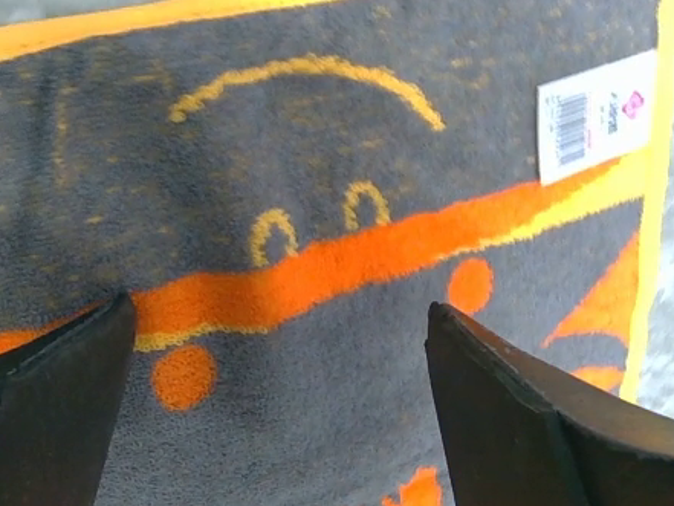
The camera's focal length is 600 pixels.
<question>How far away from the viewer does the surface at (358, 49) sit?
A) 15.0 centimetres
B) 3.4 centimetres
C) 7.2 centimetres</question>
<answer>A</answer>
<question>Which one's further back, the surface at (422, 3) or the surface at (503, 141)?
A) the surface at (422, 3)
B) the surface at (503, 141)</question>
<answer>B</answer>
<question>So how far away from us is the surface at (631, 187) in this picture?
A) 35.1 centimetres
B) 21.0 centimetres</question>
<answer>B</answer>
<question>The surface at (631, 187) from the surface at (361, 482), distance?
A) 3.2 centimetres
B) 1.5 centimetres
C) 13.6 centimetres
D) 6.6 centimetres</question>
<answer>C</answer>
<question>distance from camera to the surface at (361, 482)?
A) 32.2 centimetres
B) 19.7 centimetres
C) 12.1 centimetres
D) 52.5 centimetres</question>
<answer>B</answer>
